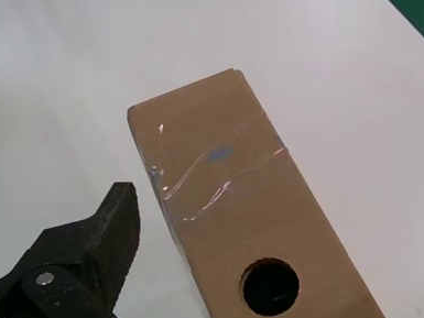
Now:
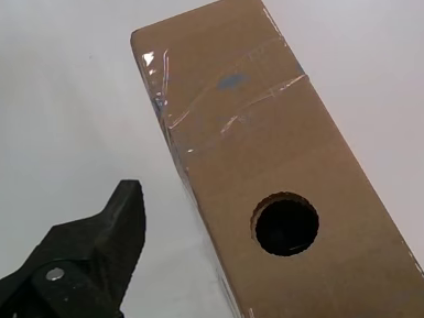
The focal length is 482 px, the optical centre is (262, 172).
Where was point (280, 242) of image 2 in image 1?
[265, 303]
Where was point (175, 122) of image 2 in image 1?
[170, 193]
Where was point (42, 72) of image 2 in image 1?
[32, 117]
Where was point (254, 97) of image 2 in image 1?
[240, 169]
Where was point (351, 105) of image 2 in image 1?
[330, 146]
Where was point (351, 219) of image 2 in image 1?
[328, 280]
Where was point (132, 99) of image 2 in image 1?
[120, 143]
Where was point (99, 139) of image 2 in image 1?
[88, 183]
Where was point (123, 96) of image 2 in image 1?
[111, 140]
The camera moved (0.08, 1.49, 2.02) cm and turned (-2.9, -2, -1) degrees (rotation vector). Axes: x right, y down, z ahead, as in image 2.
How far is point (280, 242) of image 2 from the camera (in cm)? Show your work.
Same point in image 1: (265, 303)
Lens distortion: small
Corrected for the turn = (265, 303) rotated by (2.9, 2, 1) degrees = (280, 277)
Shift in y = 277 - 242 = 35 px
Pixels from centre = 277 - 172 = 105 px
Depth = (focal length * move down - pixels from centre * move ahead) / shift = (482 * 1.49 - 105 * 2.02) / 35 = (718.18 - 212.1) / 35 = 506.08 / 35 = 14.5 cm
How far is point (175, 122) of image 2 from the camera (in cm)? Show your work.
Same point in image 1: (170, 193)
Lens distortion: small
Corrected for the turn = (170, 193) rotated by (2.9, 2, 1) degrees = (187, 167)
Shift in y = 167 - 122 = 45 px
Pixels from centre = 167 - 172 = -5 px
Depth = (focal length * move down - pixels from centre * move ahead) / shift = (482 * 1.49 - (-5) * 2.02) / 45 = (718.18 - (-10.1)) / 45 = 728.28 / 45 = 16.2 cm
